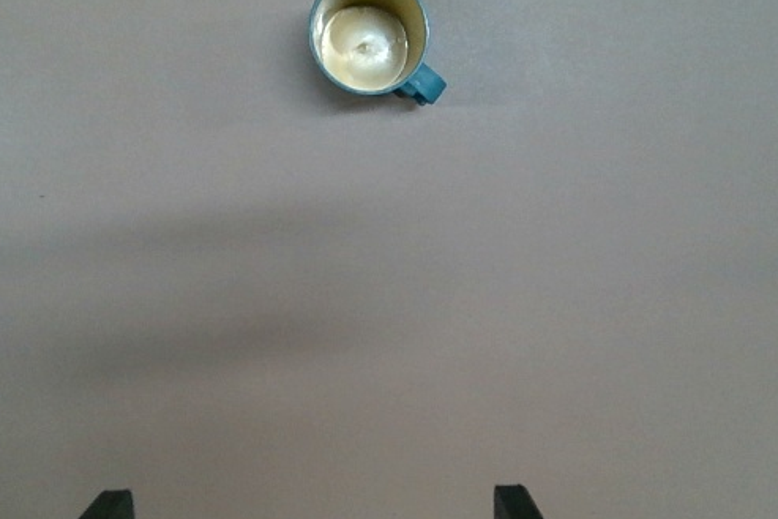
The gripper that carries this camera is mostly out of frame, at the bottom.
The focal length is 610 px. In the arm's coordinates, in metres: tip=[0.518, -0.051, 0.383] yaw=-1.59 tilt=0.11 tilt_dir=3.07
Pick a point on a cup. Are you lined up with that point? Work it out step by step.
Cup: at (370, 30)
Going straight down, the gripper lands at: (342, 243)
Error right in the picture ≈ 0.026 m
Error up in the picture ≈ 0.178 m
Picture right, in the arm's axes = (cos(yaw), sin(yaw)) = (cos(-1.59), sin(-1.59)) = (-0.019, -1.000)
Picture up, in the arm's axes = (-sin(yaw), cos(yaw)) = (1.000, -0.019)
Move = error right * picture right + error up * picture up = 0.026 * (-0.019, -1.000) + 0.178 * (1.000, -0.019) = (0.178, -0.029) m
Goal = tip + move = (0.518, -0.051) + (0.178, -0.029) = (0.696, -0.080) m
Distance to move = sqrt(0.178^2 + (-0.029)^2) = 0.180 m
Lined up (within 0.02 m)? 0.180 >= 0.02, so no
